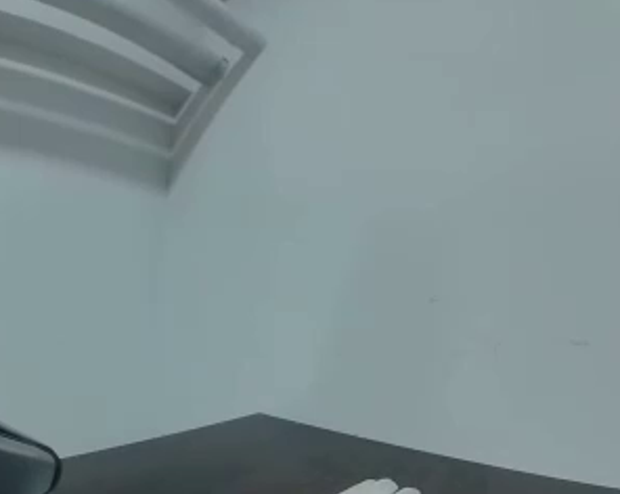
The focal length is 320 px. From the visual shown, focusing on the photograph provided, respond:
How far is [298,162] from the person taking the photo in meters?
0.996

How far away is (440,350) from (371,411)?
8.32 inches

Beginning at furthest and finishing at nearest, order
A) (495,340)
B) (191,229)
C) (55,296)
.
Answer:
(191,229) → (55,296) → (495,340)

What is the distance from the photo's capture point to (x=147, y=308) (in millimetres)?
1182

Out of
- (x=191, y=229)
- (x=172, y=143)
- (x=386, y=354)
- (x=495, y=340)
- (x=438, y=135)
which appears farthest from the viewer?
(x=172, y=143)

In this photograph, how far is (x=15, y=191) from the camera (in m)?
0.865

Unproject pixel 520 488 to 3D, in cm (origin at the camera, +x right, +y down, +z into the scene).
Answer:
(39.0, 36.7, 40.6)

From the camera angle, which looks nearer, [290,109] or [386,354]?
[386,354]

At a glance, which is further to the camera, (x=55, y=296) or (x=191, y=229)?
(x=191, y=229)

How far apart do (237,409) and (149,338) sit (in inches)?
21.22

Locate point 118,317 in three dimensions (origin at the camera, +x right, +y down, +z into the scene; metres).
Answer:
(-0.734, 0.231, 1.070)

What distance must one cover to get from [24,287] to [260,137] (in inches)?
37.11

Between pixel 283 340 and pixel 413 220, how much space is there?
45.3 centimetres

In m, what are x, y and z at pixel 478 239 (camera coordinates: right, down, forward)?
(0.355, -0.031, 0.682)

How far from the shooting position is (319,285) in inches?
33.39

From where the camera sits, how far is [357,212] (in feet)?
2.782

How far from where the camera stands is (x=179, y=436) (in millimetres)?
571

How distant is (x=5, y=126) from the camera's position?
872 millimetres

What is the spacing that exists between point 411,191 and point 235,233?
1.836ft

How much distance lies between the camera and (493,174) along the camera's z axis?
702 mm

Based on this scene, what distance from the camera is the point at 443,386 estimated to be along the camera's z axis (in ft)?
2.048

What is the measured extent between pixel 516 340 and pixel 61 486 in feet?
2.804

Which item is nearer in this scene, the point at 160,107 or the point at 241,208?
the point at 241,208
